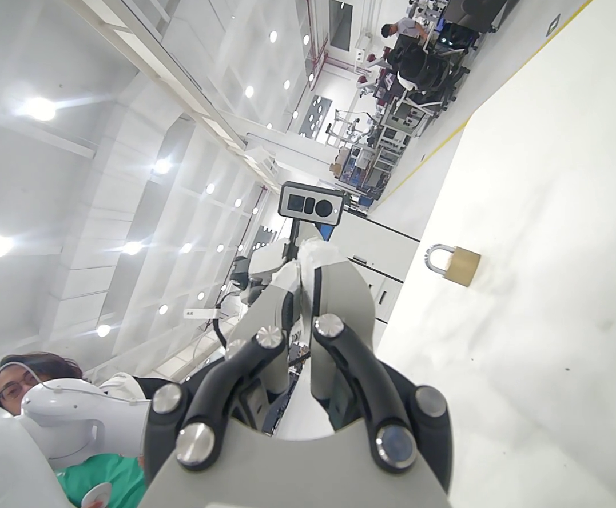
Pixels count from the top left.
distance camera to the spot at pixel (149, 133) (cm): 348
camera depth of the padlock located at (463, 268) (cm): 35
closest to lens, the spot at pixel (555, 389) or the spot at pixel (207, 56): spot at pixel (555, 389)
